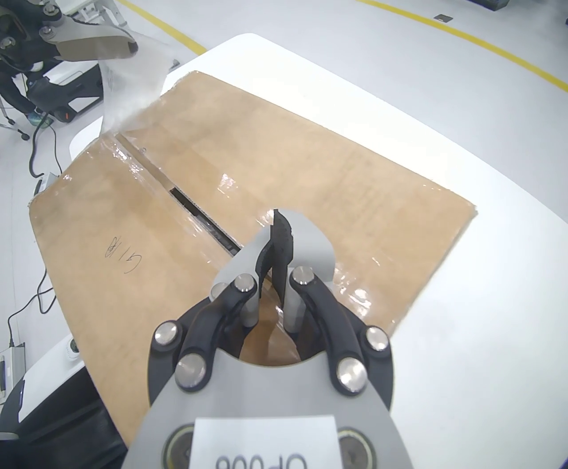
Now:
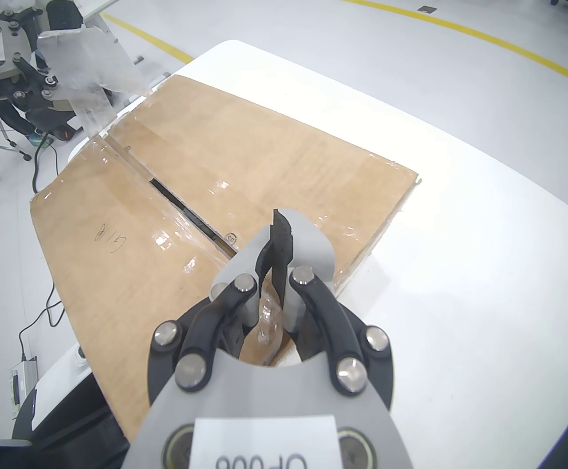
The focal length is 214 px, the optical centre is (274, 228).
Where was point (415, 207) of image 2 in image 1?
hidden
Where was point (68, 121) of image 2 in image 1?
[70, 103]
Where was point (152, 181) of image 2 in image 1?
[169, 189]
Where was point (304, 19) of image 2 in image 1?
[318, 17]
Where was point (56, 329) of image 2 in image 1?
[47, 316]
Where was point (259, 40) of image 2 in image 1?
[271, 34]
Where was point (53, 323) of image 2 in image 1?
[43, 310]
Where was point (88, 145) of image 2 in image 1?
[96, 142]
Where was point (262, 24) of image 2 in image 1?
[275, 18]
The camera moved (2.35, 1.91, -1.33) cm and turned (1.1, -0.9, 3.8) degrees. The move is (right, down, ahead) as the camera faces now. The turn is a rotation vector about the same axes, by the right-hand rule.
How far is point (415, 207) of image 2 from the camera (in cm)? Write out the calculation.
In image 1: hidden, so can't triangulate
Depth by eye ≈ 29.1 cm
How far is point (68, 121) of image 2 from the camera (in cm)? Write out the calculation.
In image 1: (70, 103)
Lens distortion: too large to triangulate
Depth by eye ≈ 172.8 cm
